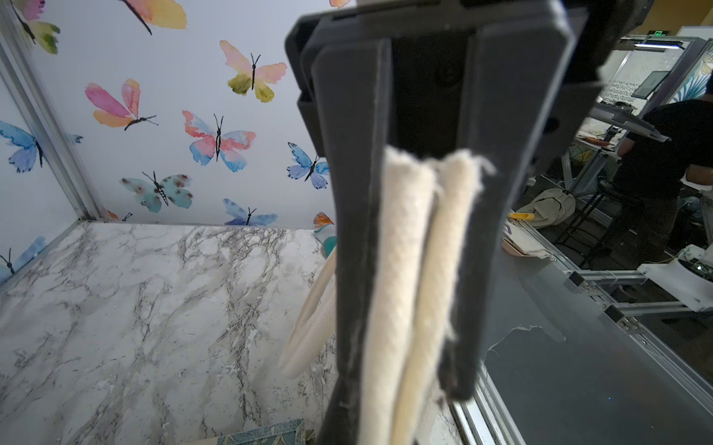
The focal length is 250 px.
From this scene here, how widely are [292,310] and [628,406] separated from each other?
648 mm

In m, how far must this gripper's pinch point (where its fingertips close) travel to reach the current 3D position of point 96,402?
0.443

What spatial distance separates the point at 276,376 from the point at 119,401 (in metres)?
0.199

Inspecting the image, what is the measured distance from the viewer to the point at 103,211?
1.975 ft

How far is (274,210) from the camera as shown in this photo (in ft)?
2.255

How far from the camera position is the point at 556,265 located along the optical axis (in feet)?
2.579

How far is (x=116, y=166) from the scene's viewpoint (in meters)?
0.552

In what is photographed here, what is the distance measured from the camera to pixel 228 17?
449 mm

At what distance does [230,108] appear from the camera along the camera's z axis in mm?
532

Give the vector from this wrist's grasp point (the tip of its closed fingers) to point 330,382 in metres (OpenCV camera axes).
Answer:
(-0.047, 0.182, 0.301)

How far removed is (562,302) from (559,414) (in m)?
0.318

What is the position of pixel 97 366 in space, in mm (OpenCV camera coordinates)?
(-372, 186, 354)

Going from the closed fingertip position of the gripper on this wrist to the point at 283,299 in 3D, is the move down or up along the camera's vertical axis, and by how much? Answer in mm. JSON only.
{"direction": "down", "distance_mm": 86}

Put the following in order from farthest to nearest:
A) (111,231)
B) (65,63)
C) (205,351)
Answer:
1. (111,231)
2. (65,63)
3. (205,351)

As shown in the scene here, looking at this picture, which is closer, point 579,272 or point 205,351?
point 205,351

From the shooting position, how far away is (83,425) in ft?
0.999

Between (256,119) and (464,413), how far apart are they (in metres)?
0.656

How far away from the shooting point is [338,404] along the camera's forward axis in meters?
0.068

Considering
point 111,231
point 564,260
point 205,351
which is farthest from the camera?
point 564,260

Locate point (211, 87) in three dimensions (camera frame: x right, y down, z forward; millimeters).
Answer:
(-300, -264, 505)

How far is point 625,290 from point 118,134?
1.370m

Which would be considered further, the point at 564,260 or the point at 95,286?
the point at 564,260

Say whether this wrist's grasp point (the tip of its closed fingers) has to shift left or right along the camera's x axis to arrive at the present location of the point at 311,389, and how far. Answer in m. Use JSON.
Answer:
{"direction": "left", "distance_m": 0.075}

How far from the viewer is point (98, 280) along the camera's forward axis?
0.457 meters

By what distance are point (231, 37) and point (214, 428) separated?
0.597 meters

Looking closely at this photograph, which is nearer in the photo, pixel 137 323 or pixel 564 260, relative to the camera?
pixel 137 323

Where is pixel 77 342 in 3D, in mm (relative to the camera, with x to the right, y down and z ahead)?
(-422, 162, 372)
